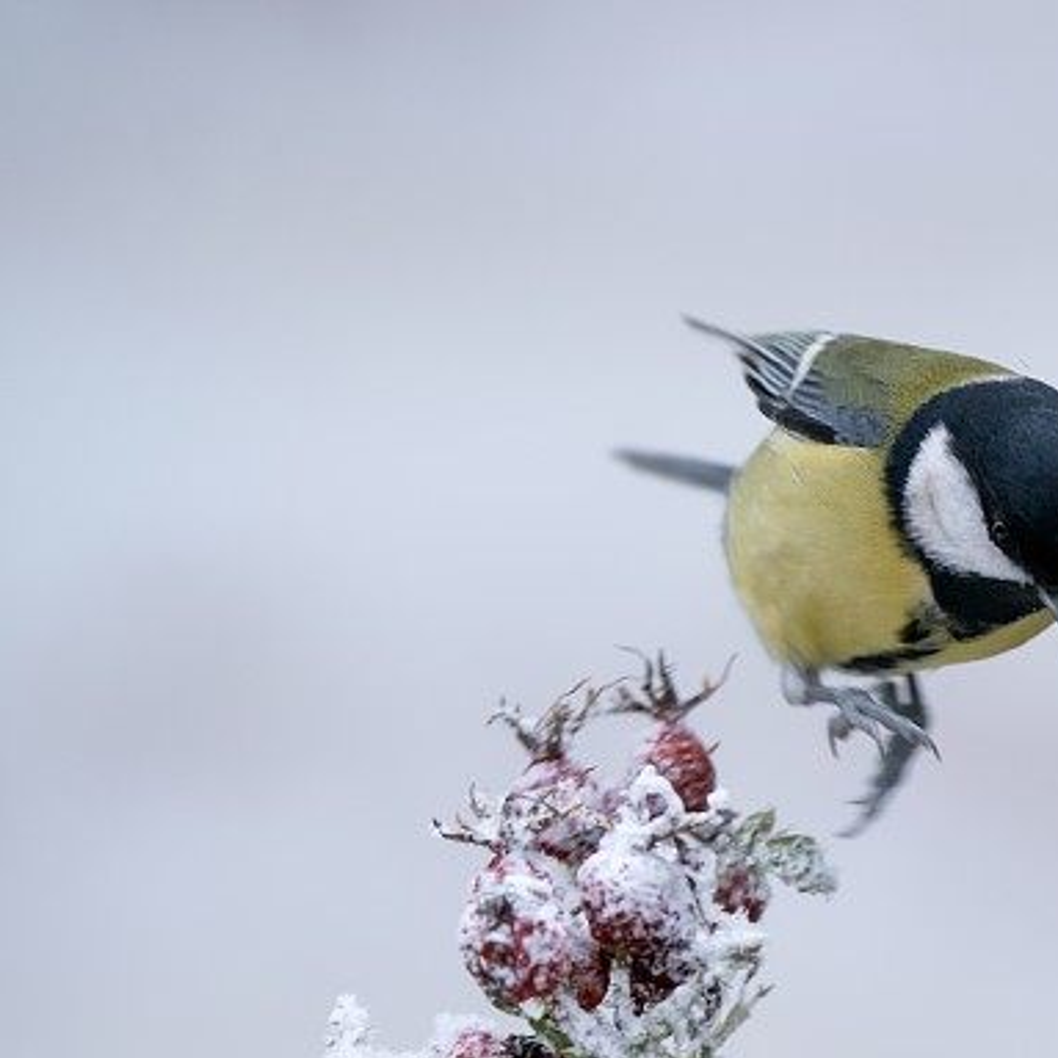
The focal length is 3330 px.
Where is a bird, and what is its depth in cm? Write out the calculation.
Position in the image: (901, 523)
Endpoints: (796, 330), (973, 656)
Size in the image = √((973 - 796)² + (656 - 330)²) = 371 px
Actual size ≈ 5.2 cm
Depth = focal length × actual size / size in the image = 3330 × 5.2 / 371 = 46.7 cm
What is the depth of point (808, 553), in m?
0.478
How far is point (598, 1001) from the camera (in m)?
0.290
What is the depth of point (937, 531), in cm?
45.8
